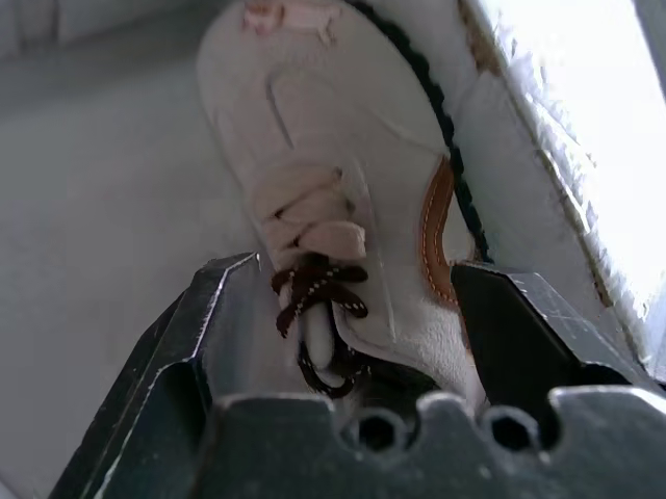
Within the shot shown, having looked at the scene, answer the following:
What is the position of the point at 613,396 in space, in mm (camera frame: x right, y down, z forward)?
(40, 21, 57)

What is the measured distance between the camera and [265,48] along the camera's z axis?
0.115 meters

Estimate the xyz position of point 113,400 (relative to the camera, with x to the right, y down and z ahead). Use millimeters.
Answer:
(-31, 22, 60)

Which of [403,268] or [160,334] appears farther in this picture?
[403,268]

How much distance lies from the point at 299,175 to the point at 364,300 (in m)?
0.040

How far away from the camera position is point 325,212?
0.115 metres

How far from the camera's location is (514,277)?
8.0cm

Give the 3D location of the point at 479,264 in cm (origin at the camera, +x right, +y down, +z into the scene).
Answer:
(3.5, 0.4, 9.4)

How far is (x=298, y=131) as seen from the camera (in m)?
0.118

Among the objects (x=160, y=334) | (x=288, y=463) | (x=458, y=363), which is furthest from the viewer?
(x=458, y=363)

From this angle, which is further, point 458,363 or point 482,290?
point 458,363

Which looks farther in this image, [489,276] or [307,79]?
[307,79]

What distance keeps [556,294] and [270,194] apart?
78 millimetres

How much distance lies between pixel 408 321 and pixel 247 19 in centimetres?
9.6

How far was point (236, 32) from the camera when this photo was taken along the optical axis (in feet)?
0.389

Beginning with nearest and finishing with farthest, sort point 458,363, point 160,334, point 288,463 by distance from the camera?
point 288,463 → point 160,334 → point 458,363

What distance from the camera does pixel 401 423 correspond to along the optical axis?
0.193 feet

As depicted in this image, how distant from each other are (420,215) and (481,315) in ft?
0.110

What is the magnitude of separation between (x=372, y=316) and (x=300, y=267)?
0.95 inches

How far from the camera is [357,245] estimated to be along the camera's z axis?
10.9cm

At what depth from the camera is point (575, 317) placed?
69mm

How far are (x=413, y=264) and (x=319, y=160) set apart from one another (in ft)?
0.129

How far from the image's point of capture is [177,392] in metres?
0.062
